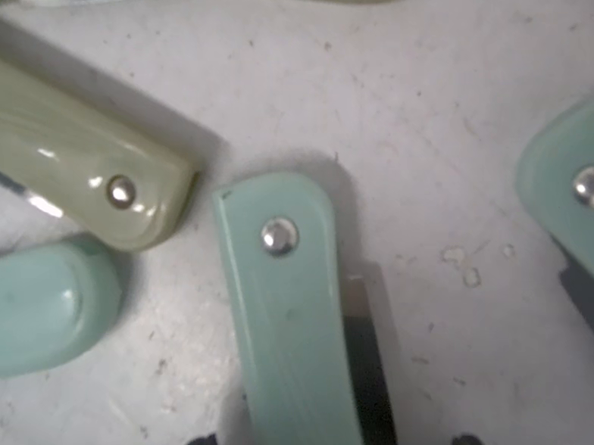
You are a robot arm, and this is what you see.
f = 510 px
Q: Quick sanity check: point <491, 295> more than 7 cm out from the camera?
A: Yes
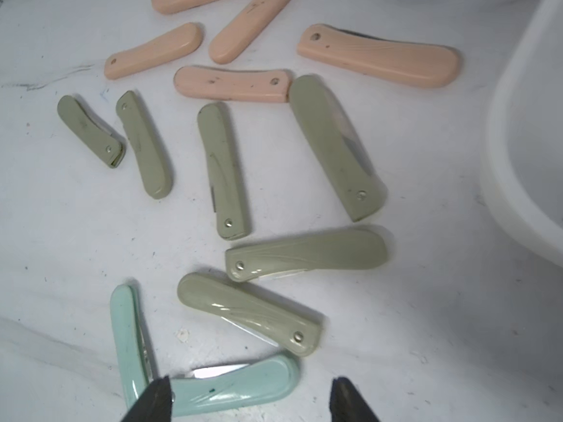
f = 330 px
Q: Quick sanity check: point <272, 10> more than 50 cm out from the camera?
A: No
